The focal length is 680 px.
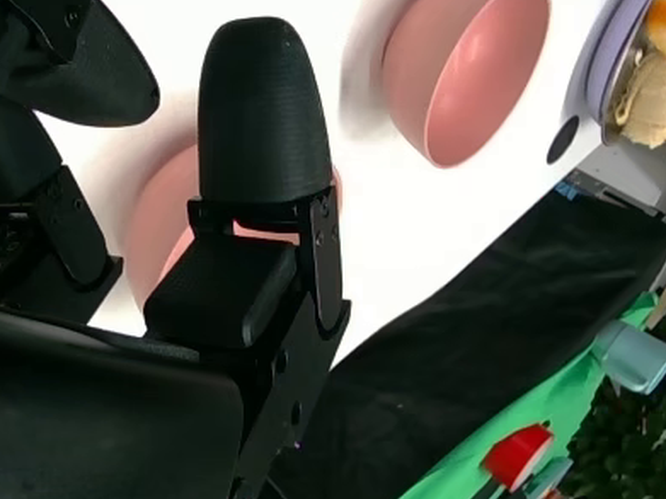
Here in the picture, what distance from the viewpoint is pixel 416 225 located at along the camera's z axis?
1.965 ft

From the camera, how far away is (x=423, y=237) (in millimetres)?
624

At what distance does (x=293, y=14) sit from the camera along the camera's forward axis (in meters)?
0.338

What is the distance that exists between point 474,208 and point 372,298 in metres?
0.149

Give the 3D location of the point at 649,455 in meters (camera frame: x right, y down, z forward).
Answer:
(1.517, 0.991, 3.429)

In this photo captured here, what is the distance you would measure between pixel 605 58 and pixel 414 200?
0.814ft

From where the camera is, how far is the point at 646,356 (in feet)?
3.280

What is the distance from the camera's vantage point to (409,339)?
0.930m

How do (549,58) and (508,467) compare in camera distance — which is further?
(508,467)

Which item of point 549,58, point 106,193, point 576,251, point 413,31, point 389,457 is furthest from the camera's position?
point 576,251

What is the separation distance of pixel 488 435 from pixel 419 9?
0.618 meters

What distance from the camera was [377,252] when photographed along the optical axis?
56.9 centimetres

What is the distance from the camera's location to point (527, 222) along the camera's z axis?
1037 millimetres

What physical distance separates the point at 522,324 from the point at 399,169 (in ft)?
1.651

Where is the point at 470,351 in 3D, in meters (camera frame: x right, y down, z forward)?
(0.181, 0.135, 0.919)

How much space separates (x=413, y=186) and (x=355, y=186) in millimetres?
85

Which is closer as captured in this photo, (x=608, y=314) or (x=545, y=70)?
(x=545, y=70)

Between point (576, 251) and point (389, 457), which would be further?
point (576, 251)

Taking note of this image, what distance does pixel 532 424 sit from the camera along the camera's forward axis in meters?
0.952

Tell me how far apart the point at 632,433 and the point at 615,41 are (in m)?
3.235

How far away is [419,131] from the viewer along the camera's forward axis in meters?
0.397

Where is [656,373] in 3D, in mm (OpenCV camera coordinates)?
(449, 173, 992)

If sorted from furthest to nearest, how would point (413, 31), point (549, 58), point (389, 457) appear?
point (389, 457)
point (549, 58)
point (413, 31)
